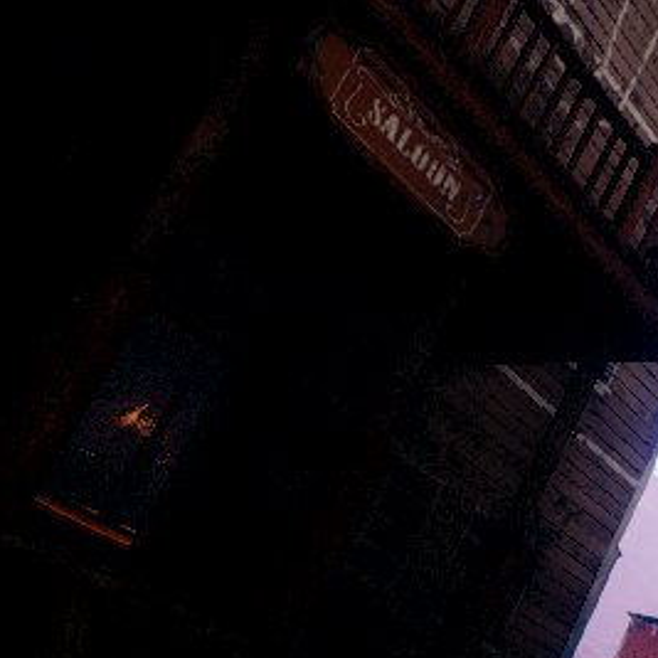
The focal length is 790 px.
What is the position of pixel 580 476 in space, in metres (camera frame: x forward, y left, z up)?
(10.47, -3.50, -2.06)

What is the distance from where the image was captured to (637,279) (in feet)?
20.7

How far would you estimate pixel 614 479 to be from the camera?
10787mm

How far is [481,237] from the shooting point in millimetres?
5563

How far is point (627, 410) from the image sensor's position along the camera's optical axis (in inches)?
431

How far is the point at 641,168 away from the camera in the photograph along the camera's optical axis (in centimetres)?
665

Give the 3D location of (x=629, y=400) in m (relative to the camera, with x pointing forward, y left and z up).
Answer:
(10.98, -4.33, -1.05)

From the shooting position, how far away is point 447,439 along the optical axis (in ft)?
30.8

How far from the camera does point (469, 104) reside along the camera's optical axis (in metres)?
5.54

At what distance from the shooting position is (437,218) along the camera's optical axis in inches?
212

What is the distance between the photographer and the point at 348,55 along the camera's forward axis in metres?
5.12
